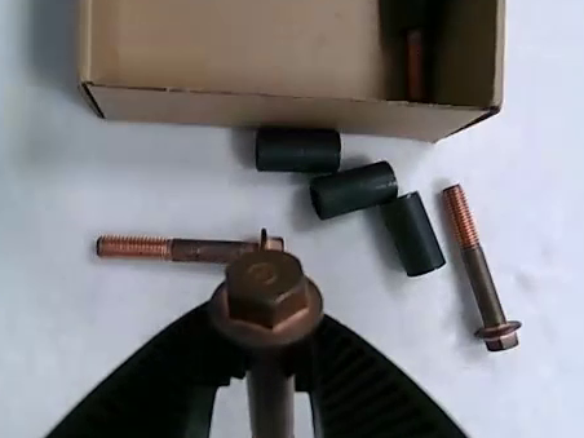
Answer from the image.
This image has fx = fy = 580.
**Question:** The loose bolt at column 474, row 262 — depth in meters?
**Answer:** about 0.26m

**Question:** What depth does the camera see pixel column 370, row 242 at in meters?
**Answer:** about 0.26m

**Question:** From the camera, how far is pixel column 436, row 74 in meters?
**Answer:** about 0.26m

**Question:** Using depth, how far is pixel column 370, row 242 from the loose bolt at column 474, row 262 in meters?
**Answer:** about 0.05m

